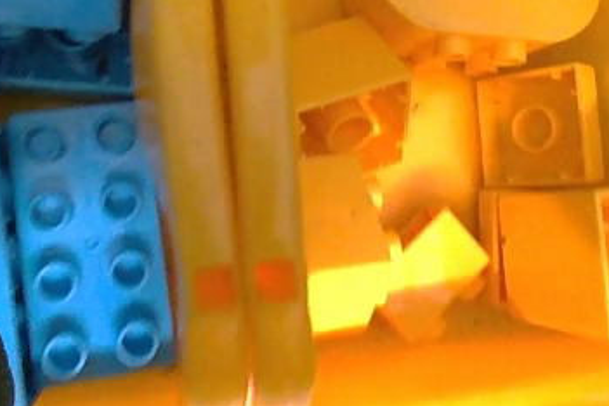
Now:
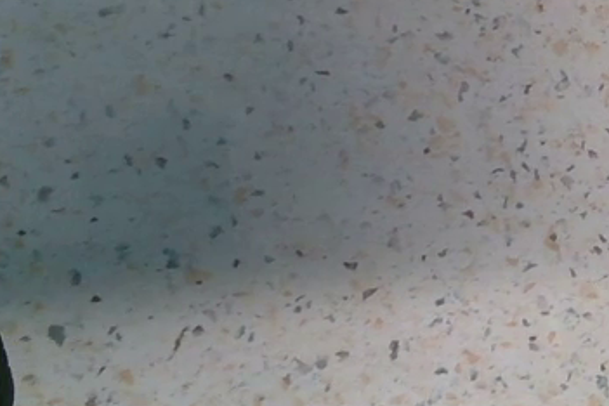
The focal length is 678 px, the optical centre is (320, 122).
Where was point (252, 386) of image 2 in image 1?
out of view
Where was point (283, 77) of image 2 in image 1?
out of view
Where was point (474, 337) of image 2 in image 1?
out of view
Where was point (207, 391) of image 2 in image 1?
out of view
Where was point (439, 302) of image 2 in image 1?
out of view
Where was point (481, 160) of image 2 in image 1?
out of view
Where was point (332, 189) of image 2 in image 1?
out of view
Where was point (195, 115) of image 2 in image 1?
out of view
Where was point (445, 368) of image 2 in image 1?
out of view
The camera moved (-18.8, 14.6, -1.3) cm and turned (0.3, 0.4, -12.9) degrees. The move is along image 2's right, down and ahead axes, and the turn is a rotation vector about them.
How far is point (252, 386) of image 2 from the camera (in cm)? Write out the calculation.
Match in image 1: out of view, so can't triangulate
Depth ≈ 14.6 cm
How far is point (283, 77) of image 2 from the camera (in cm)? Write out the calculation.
Match in image 1: out of view, so can't triangulate
Depth ≈ 15.2 cm
